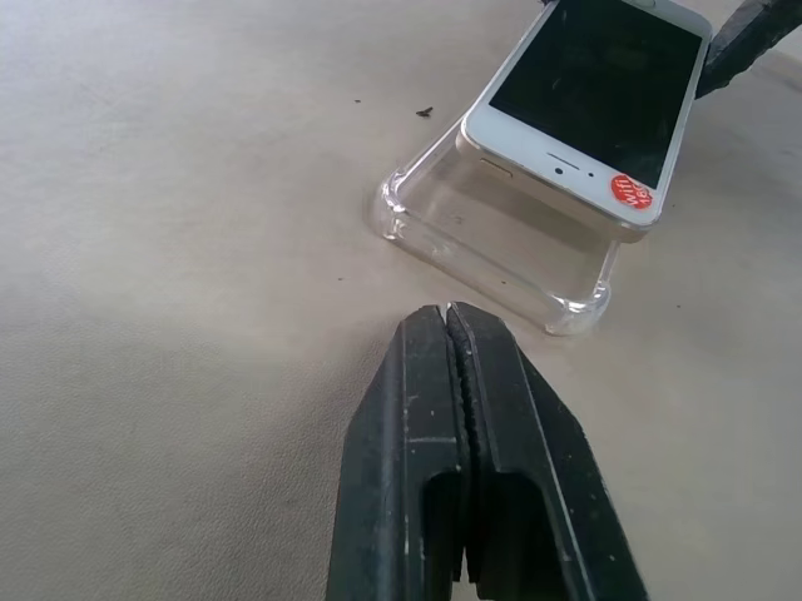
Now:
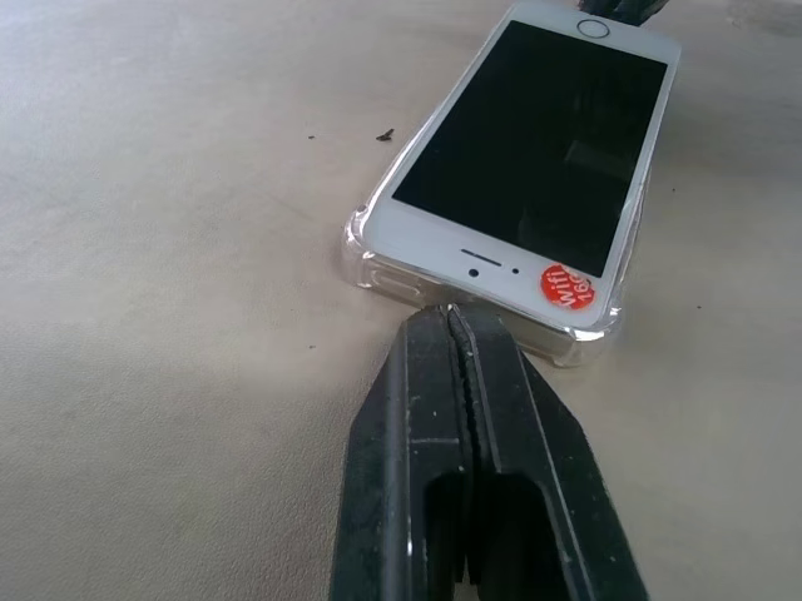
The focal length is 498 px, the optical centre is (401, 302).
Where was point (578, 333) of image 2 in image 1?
[570, 305]
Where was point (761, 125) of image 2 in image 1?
[759, 165]
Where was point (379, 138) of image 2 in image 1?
[418, 113]
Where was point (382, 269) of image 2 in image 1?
[407, 226]
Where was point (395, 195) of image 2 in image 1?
moved
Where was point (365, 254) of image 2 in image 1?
[396, 208]
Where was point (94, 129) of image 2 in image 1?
[161, 58]
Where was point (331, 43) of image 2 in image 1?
[384, 20]
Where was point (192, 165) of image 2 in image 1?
[247, 106]
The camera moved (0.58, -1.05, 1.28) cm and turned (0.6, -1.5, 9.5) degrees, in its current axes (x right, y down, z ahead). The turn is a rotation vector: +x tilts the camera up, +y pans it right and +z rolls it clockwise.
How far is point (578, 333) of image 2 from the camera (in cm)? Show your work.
Match in image 1: (570, 305)
Lens distortion: small
With the camera's turn undone = (570, 305) rotated by (-0.6, 1.5, -9.5) degrees = (583, 281)
Parallax in y = 281 - 333 = -52 px
Pixels from centre = 281 - 302 = -21 px
Depth = (focal length × move down - pixels from centre × move ahead) / parallax = (498 × (-1.05) - (-21) × 1.28) / (-52) = (-522.9 - (-26.88)) / (-52) = -496.02 / (-52) = 9.5 cm
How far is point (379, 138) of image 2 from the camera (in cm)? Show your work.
Match in image 1: (418, 113)
Lens distortion: small
With the camera's turn undone = (418, 113) rotated by (-0.6, 1.5, -9.5) degrees = (400, 118)
Parallax in x = 400 - 379 = 21 px
Pixels from centre = 400 - 401 = -1 px
Depth = (focal length × move right - pixels from centre × move ahead) / parallax = (498 × 0.58 - (-1) × 1.28) / 21 = (288.84 - (-1.28)) / 21 = 290.12 / 21 = 13.8 cm
